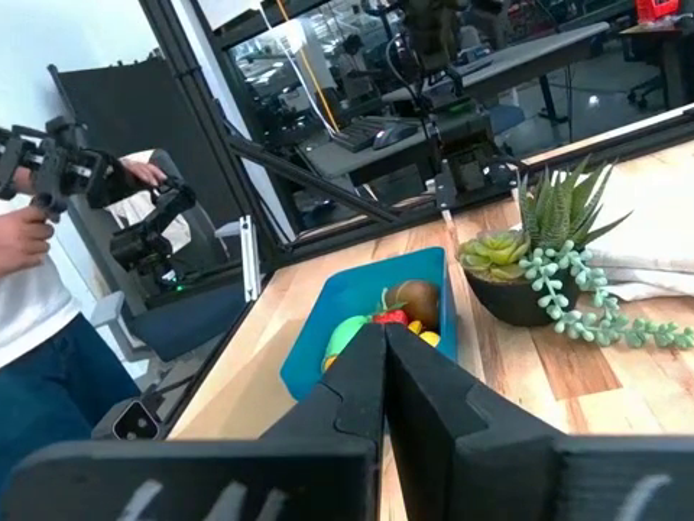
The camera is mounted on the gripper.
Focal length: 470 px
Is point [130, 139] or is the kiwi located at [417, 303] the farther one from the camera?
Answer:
That's point [130, 139].
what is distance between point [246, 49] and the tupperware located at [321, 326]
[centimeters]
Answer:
About 359.5 centimeters.
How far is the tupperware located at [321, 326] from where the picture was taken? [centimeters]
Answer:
Approximately 44.2 centimeters.
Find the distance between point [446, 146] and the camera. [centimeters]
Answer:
I'd say 70.8 centimeters.
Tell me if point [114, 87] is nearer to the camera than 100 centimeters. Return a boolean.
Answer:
false
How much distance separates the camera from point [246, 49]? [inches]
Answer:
Roughly 139.5 inches.
